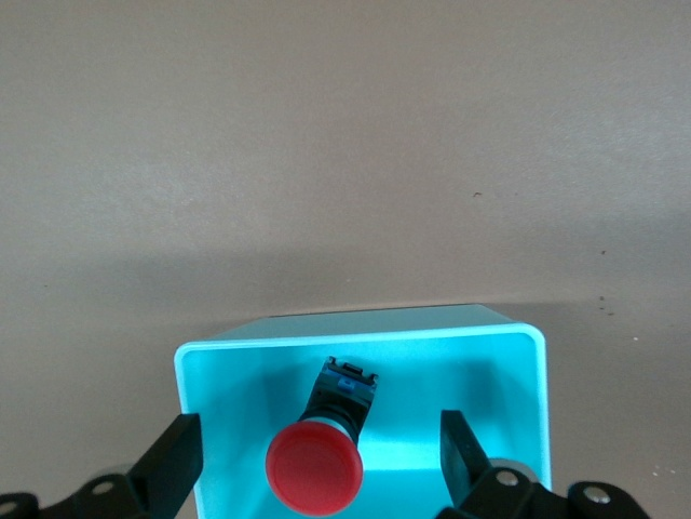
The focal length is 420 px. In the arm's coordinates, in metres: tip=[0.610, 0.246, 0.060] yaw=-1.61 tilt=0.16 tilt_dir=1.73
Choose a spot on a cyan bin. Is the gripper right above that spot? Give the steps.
Cyan bin: at (356, 337)
Spot straight below the gripper: (322, 422)
Error right in the image ≈ 0.014 m
Error up in the image ≈ 0.034 m
Image right, in the arm's axes = (cos(yaw), sin(yaw)) = (cos(-1.61), sin(-1.61)) = (-0.039, -0.999)
Image up, in the arm's axes = (-sin(yaw), cos(yaw)) = (0.999, -0.039)
Move = error right × image right + error up × image up = 0.014 × (-0.039, -0.999) + 0.034 × (0.999, -0.039) = (0.033, -0.015) m
Goal = tip + move = (0.610, 0.246) + (0.033, -0.015) = (0.643, 0.231) m
Length of the move = √(0.033² + (-0.015)²) = 0.036 m
Lined up (within 0.02 m)? 0.036 ≥ 0.02, so no
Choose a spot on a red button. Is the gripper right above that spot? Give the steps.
Red button: at (313, 467)
Spot straight below the gripper: (322, 422)
Error right in the image ≈ -0.001 m
Error up in the image ≈ -0.013 m
Image right, in the arm's axes = (cos(yaw), sin(yaw)) = (cos(-1.61), sin(-1.61)) = (-0.039, -0.999)
Image up, in the arm's axes = (-sin(yaw), cos(yaw)) = (0.999, -0.039)
Move = error right × image right + error up × image up = -0.001 × (-0.039, -0.999) + (-0.013) × (0.999, -0.039) = (-0.013, 0.002) m
Goal = tip + move = (0.610, 0.246) + (-0.013, 0.002) = (0.597, 0.248) m
Length of the move = √((-0.013)² + 0.002²) = 0.013 m
Lined up (within 0.02 m)? 0.013 < 0.02, so yes
